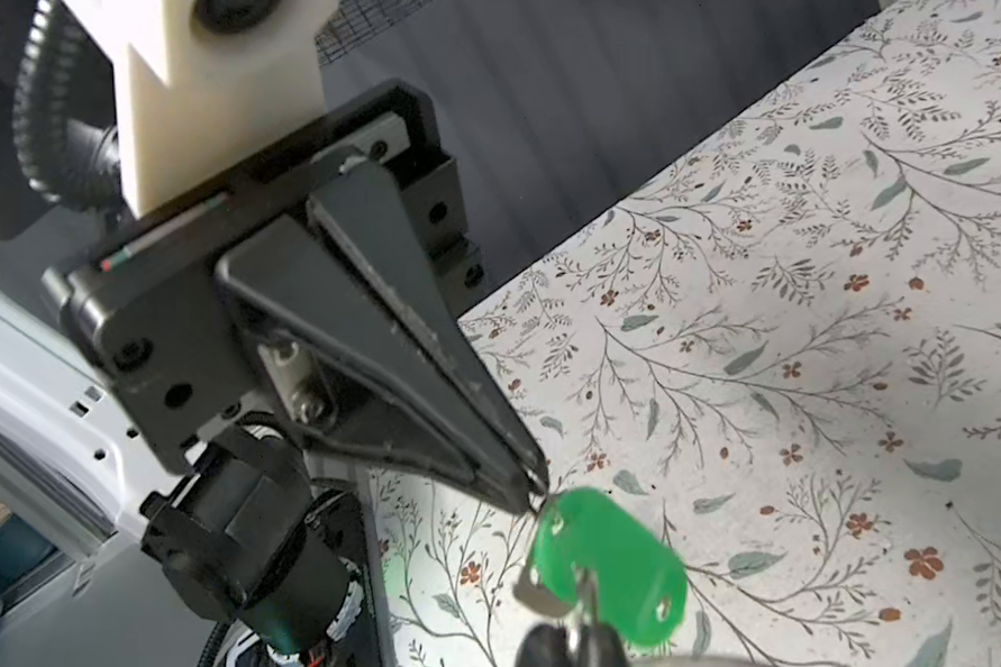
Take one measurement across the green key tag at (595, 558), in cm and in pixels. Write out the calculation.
Actual size: about 3.6 cm
Edge pixels: (541, 513), (677, 627)
Apparent size = sqrt((677 - 541)^2 + (627 - 513)^2) = 177 px
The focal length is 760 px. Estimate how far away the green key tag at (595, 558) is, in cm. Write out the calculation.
Depth = focal length * actual size / apparent size = 760 * 3.6 / 177 = 15.5 cm
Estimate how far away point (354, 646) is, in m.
0.48
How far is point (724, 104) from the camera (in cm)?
84.4
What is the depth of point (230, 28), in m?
0.14
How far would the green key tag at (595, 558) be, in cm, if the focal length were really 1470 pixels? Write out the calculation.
Depth = focal length * actual size / apparent size = 1470 * 3.6 / 177 = 29.9 cm
